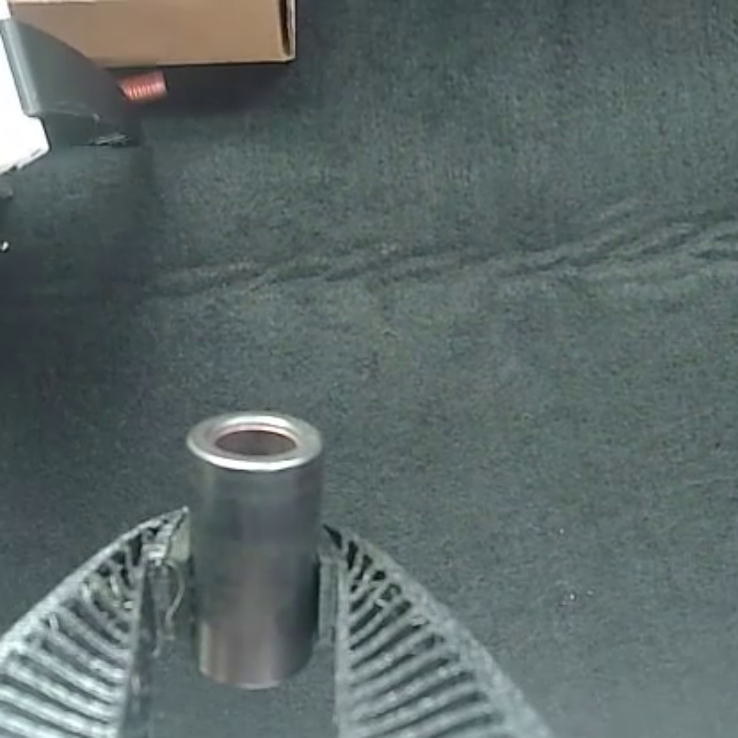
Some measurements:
**Question:** In the real world, how wide is the upright sleeve? [cm]
**Answer:** 1.8

**Question:** What does the upright sleeve measure lengthwise? [cm]
**Answer:** 4.1

